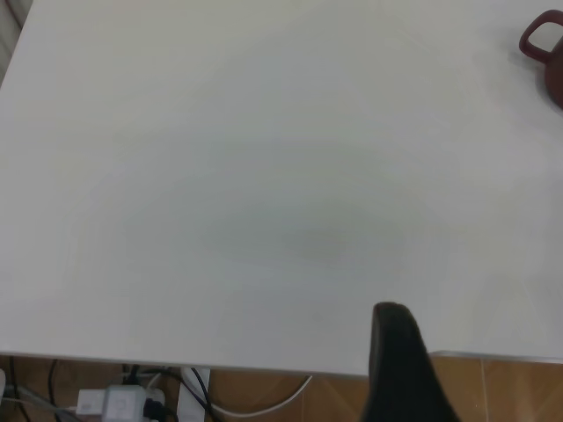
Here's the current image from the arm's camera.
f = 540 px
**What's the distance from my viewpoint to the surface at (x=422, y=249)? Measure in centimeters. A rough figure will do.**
49 cm

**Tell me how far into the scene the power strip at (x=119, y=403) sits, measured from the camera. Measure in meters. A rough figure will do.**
1.09 m

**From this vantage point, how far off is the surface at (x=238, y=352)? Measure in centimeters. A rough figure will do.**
46 cm

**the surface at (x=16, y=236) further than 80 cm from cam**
No

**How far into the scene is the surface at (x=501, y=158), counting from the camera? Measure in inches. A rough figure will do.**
21 in

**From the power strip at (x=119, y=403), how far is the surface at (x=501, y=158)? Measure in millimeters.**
892 mm

